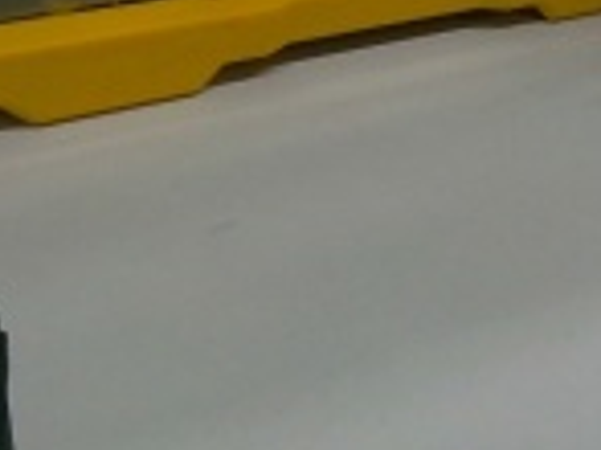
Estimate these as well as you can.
Check whether the distance from the camera to the spot at pixel (325, 124) is below 20 inches.
(A) Yes
(B) No
Answer:
A
Checking: how far is the spot at pixel (280, 202) from my camera right now?
(A) 5 inches
(B) 7 inches
(C) 3 inches
(D) 9 inches
Answer:
D
which is deeper the spot at pixel (34, 259) or the spot at pixel (582, 173)
(A) the spot at pixel (34, 259)
(B) the spot at pixel (582, 173)
Answer:
B
Find the depth of the spot at pixel (75, 349).
(A) 4 inches
(B) 8 inches
(C) 2 inches
(D) 16 inches
Answer:
B
At what distance from the camera does the spot at pixel (570, 177) appear?
(A) 10 inches
(B) 16 inches
Answer:
A
